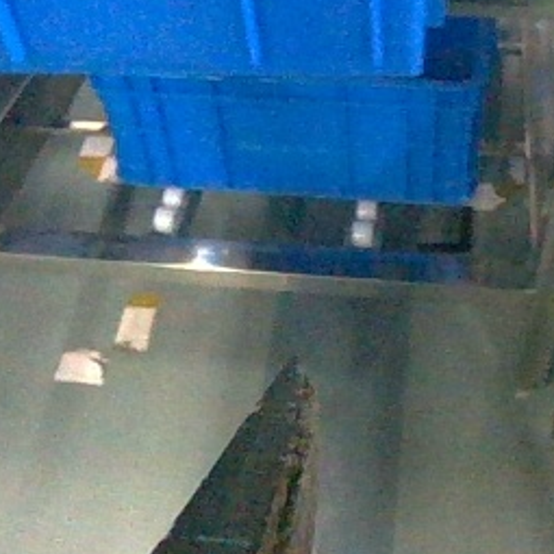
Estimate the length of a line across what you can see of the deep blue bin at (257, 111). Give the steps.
Real size ≈ 40.6 cm
Opposite edges: (107, 111), (481, 111)
Size in the image = 481 - 107 = 374 px
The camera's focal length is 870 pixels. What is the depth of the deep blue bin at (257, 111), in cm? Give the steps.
Depth = focal length × real size / size in the image = 870 × 40.6 / 374 = 94.4 cm
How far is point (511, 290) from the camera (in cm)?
92.0
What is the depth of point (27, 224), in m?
1.339
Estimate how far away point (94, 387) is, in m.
1.178
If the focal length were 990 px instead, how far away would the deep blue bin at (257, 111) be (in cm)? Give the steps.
Depth = focal length × real size / size in the image = 990 × 40.6 / 374 = 107.5 cm
